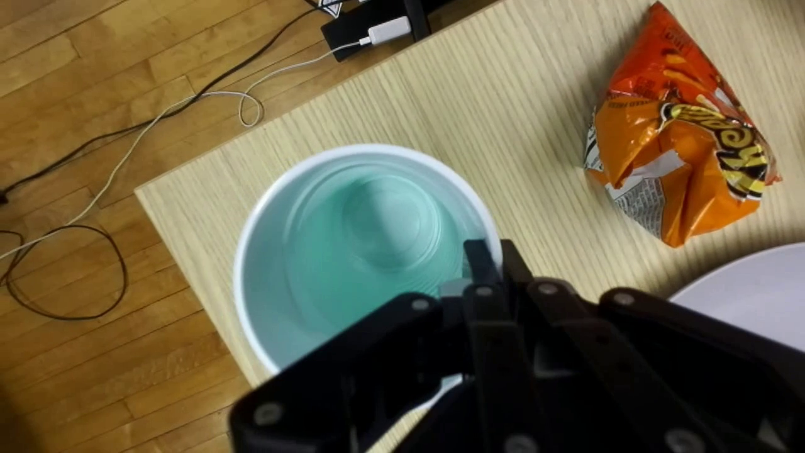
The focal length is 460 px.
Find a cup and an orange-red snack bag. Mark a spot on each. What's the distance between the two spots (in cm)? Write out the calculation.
Cup: pixel (301, 251), depth: about 19.3 cm
Orange-red snack bag: pixel (686, 144), depth: about 21.0 cm
Difference across the image: about 17.8 cm
Depth difference = 21.0 - 19.3 = 1.7 cm
Straight-line distance = sqrt(difference across the image^2 + depth difference^2) = sqrt(17.8^2 + 1.7^2) = 17.9 cm
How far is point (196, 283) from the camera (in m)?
0.281
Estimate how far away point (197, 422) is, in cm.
105.5
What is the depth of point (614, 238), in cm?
27.4
